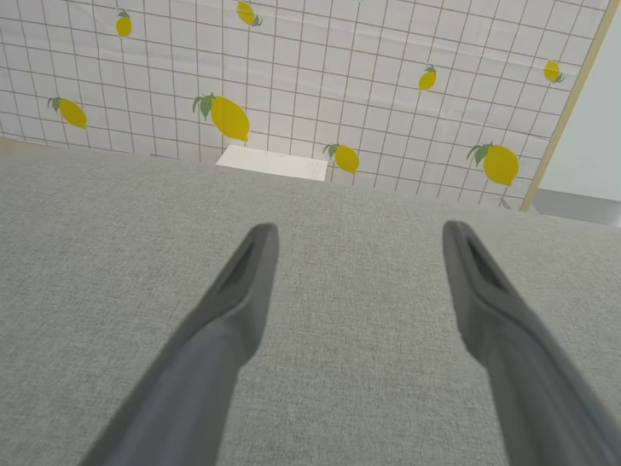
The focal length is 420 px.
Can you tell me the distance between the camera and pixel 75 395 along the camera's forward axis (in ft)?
0.631

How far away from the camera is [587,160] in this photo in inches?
38.87

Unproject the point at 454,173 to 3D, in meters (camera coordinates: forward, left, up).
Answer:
(0.872, -0.309, 0.129)

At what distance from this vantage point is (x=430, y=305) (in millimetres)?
257

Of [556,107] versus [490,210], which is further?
[556,107]

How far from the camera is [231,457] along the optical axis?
0.177 metres

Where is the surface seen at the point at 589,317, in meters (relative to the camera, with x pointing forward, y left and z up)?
(0.263, -0.183, -0.056)

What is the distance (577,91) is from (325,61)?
0.490 meters

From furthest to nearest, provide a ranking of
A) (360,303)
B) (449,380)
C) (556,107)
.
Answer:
(556,107)
(360,303)
(449,380)

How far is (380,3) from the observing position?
0.700 metres

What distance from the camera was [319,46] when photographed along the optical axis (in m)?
0.753

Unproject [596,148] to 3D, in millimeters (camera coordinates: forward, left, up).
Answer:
(963, -709, 211)

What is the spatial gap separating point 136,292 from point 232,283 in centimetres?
17.9

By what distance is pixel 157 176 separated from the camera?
0.363 m

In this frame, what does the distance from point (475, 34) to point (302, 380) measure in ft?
2.389

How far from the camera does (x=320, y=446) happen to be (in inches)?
7.17

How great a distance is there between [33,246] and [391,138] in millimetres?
695

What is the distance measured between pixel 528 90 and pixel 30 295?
82.9 centimetres

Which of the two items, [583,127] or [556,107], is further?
[583,127]

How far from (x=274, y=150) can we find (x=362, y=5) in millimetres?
336

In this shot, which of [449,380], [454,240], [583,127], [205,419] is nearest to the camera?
[205,419]

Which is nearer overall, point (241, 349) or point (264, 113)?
point (241, 349)

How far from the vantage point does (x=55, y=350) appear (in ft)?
0.689
